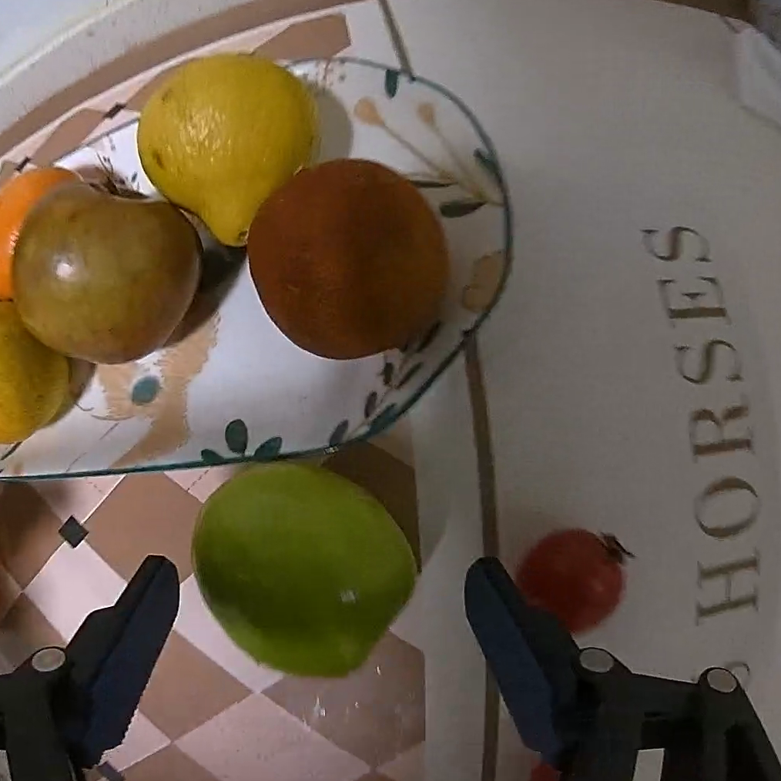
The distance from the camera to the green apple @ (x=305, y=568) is 10.4 cm.
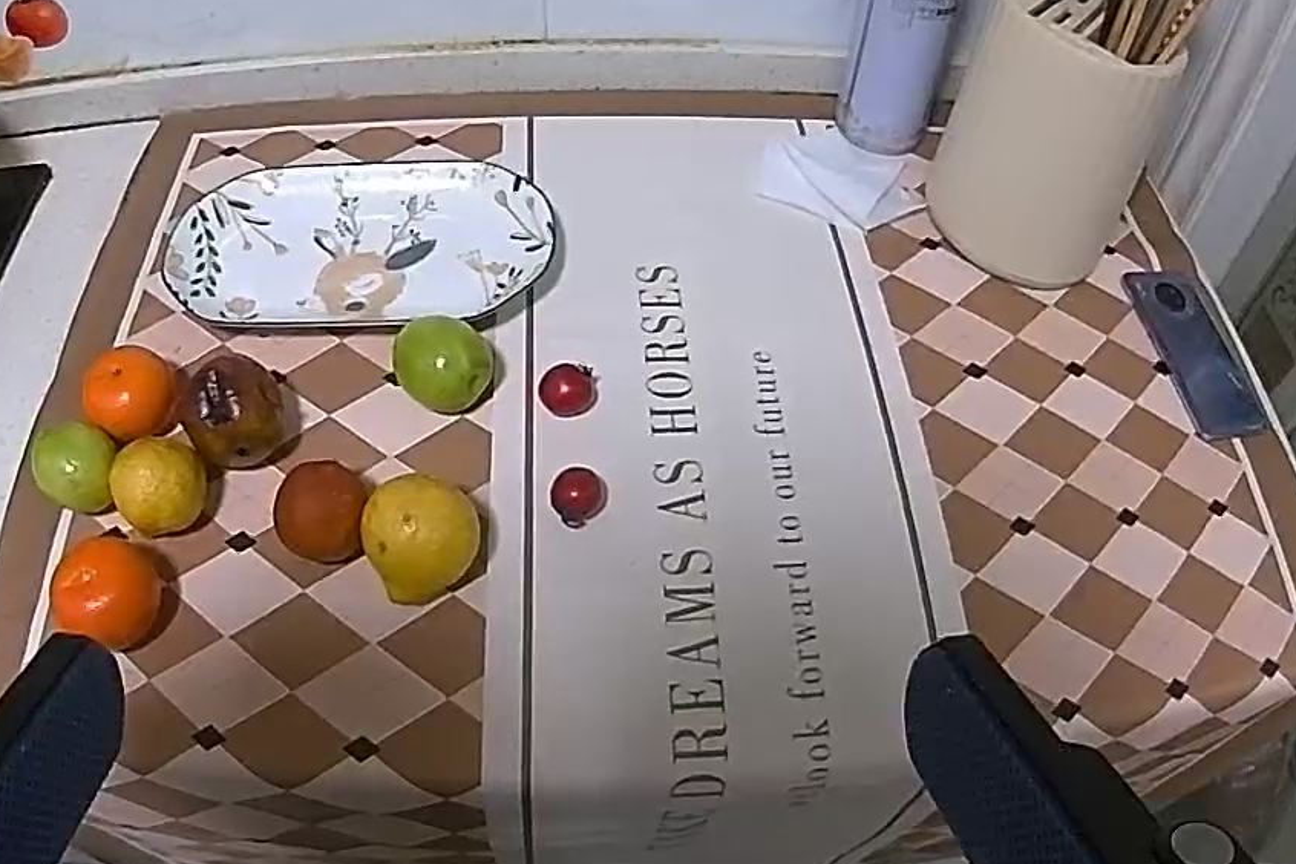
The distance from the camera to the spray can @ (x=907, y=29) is 63.2 cm.
